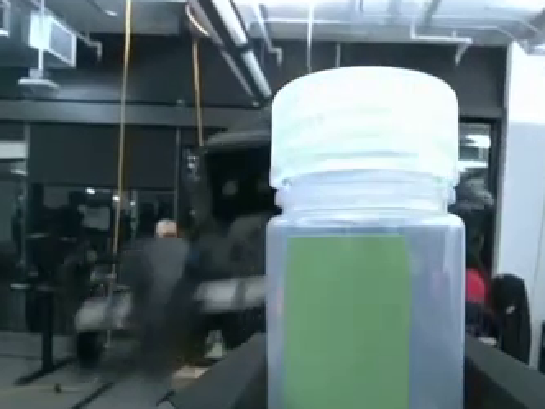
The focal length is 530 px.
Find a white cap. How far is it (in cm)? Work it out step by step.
Pixel: (360, 117)
Edge pixels: (274, 128), (457, 125)
Span in pixels = √((457 - 274)² + (128 - 125)²) = 183 px
Physical span ≈ 3.2 cm
Depth = focal length × physical span / span in pixels = 530 × 3.2 / 183 = 9.3 cm
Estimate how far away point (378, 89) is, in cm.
8.6
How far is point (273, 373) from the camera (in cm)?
9.2
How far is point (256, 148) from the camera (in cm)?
27.2
